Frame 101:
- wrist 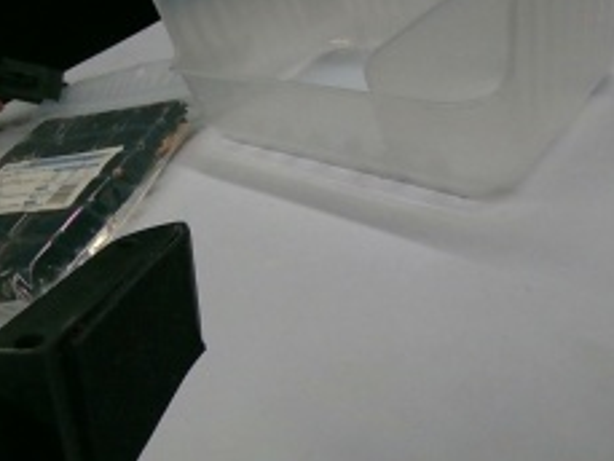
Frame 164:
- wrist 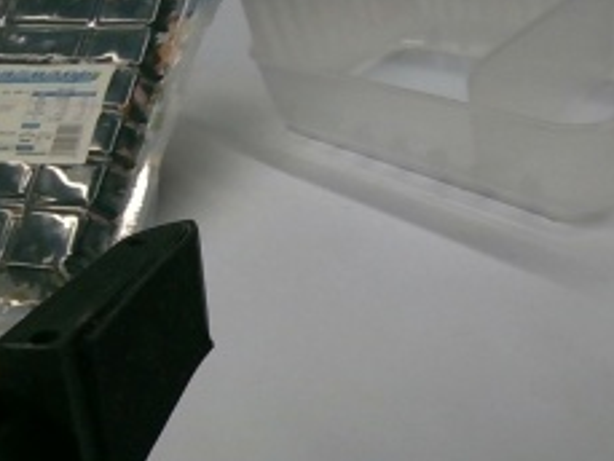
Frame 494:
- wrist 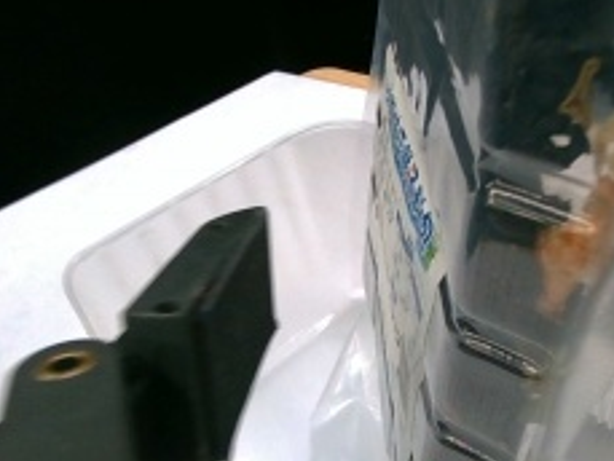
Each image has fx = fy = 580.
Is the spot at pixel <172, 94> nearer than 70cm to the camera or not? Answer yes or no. No.
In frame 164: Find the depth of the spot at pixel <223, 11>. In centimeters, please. 59.3
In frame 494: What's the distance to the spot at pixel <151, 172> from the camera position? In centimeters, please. 46.2
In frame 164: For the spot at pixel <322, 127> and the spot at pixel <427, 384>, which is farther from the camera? spot at pixel <322, 127>
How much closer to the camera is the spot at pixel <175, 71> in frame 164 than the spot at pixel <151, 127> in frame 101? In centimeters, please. 7.0
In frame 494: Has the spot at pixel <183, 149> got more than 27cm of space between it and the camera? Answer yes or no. Yes.
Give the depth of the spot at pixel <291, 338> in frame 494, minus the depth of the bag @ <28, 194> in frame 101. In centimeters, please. -8.4
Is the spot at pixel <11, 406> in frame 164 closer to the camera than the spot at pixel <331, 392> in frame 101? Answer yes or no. Yes.
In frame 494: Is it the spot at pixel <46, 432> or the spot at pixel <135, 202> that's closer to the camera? spot at pixel <46, 432>
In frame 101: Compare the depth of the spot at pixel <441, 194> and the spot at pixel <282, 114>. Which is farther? spot at pixel <282, 114>
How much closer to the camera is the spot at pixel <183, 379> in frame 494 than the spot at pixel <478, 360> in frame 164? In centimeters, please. 11.9
